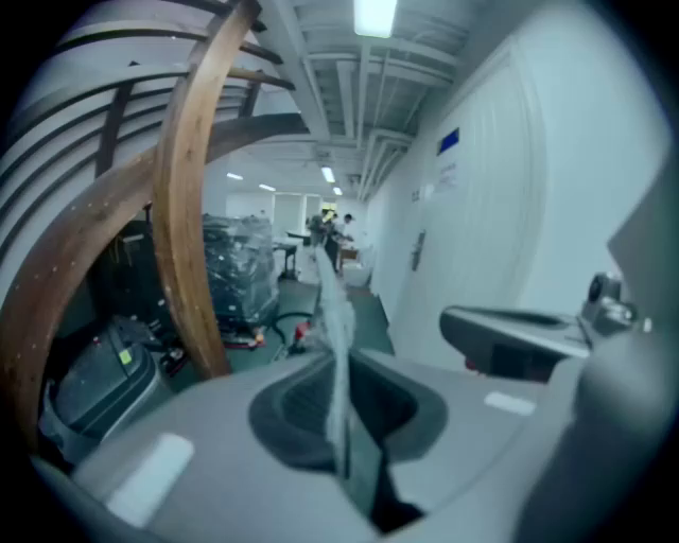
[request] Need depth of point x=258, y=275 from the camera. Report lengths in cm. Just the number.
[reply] 119.4
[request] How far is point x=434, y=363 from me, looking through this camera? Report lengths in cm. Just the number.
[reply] 76.0
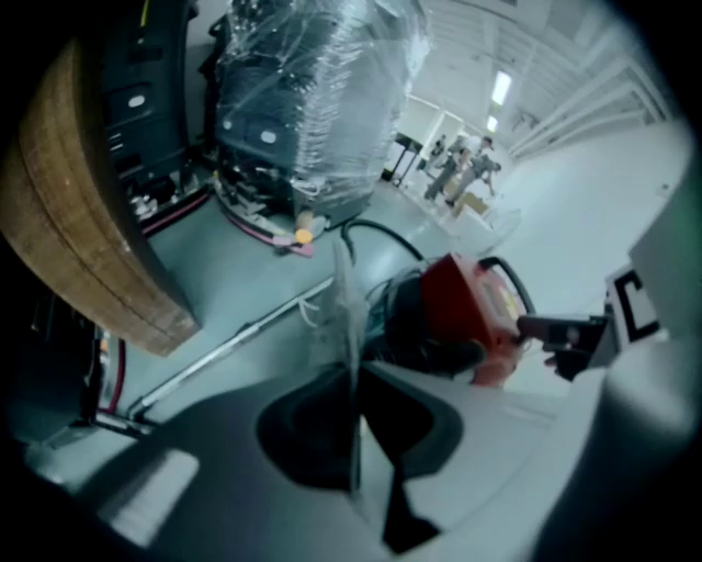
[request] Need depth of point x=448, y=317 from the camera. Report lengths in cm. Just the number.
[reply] 16.6
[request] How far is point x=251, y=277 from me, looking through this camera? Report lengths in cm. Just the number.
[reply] 51.9
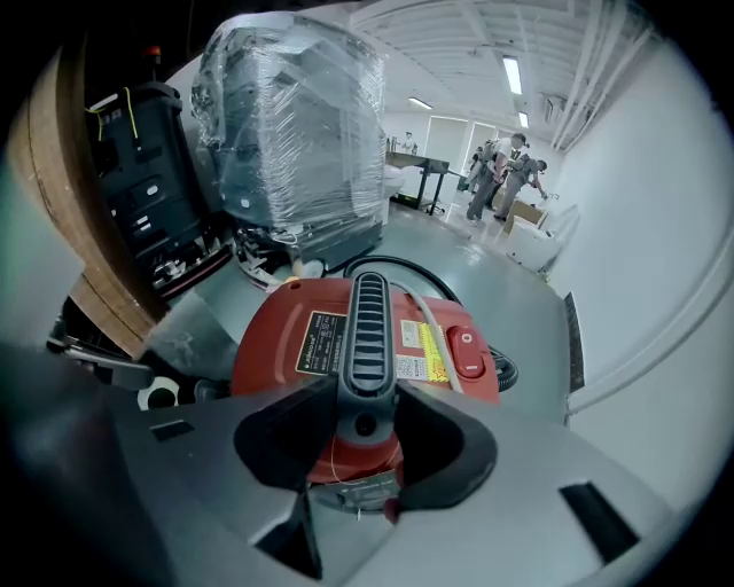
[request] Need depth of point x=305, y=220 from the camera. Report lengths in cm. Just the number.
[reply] 57.3
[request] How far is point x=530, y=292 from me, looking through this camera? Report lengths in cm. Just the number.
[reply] 97.9
